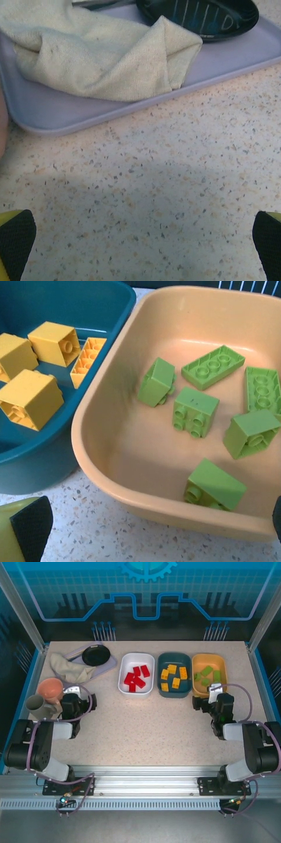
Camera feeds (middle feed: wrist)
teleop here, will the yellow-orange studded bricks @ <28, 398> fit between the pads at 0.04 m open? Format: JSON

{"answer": false}

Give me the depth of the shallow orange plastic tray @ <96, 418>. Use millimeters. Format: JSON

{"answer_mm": 147}

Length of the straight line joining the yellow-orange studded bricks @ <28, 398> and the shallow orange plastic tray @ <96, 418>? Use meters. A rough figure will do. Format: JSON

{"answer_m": 0.07}

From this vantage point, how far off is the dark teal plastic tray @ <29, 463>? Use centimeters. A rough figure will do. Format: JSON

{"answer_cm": 12}

